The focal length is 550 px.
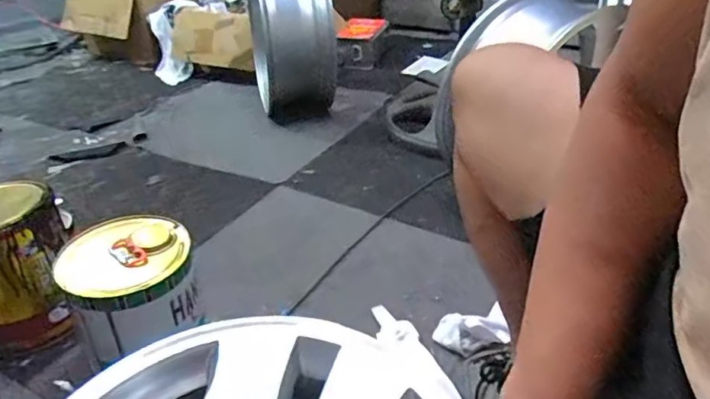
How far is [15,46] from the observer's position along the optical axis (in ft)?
7.205

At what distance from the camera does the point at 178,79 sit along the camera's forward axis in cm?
182.8

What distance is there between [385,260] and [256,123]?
0.633m

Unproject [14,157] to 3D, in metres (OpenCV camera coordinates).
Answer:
(-0.853, -0.105, 1.388)

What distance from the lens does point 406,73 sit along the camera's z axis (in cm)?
185.7

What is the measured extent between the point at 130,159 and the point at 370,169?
23.90 inches

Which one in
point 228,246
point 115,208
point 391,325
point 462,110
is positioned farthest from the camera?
point 115,208

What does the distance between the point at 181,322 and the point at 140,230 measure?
0.449ft

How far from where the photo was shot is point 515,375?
1.271ft

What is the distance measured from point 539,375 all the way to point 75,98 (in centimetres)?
178.0

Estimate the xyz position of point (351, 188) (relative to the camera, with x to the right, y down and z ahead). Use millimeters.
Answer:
(-8, -25, 1210)

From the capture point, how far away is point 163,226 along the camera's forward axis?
0.775 m

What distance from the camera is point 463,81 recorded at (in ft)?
1.847

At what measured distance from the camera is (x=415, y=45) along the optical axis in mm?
1997

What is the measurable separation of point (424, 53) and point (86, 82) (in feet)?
3.861

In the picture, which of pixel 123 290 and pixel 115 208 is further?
pixel 115 208

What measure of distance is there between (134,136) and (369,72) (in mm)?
817

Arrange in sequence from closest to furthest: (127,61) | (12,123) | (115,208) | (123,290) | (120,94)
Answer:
(123,290)
(115,208)
(12,123)
(120,94)
(127,61)

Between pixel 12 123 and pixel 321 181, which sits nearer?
pixel 321 181

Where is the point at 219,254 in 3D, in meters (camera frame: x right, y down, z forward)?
(-0.241, 0.097, 0.989)

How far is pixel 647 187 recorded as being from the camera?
14.36 inches

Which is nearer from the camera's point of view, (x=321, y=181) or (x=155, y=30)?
(x=321, y=181)

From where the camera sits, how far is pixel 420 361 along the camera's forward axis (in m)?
0.784
